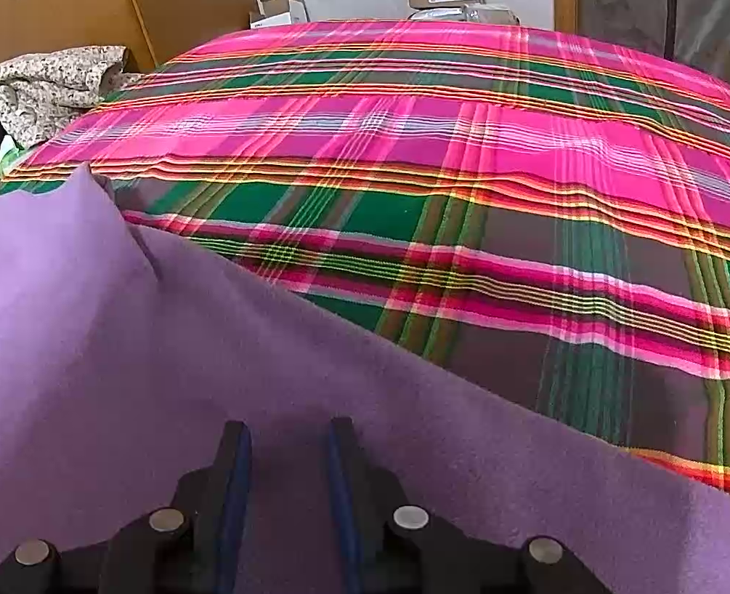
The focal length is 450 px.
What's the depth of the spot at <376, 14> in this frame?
Looks like 119.8 centimetres.
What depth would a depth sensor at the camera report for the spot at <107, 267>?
Roughly 17.6 centimetres from the viewpoint.
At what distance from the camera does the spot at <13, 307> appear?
17.7 centimetres.
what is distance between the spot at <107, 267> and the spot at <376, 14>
135.5 centimetres or so.
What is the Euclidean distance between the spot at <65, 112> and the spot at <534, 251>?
Roughly 98.8 centimetres.
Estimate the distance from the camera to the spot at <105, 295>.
Estimated at 16.6 centimetres.
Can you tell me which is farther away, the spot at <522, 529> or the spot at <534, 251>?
the spot at <534, 251>
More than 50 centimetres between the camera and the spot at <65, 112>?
Yep.
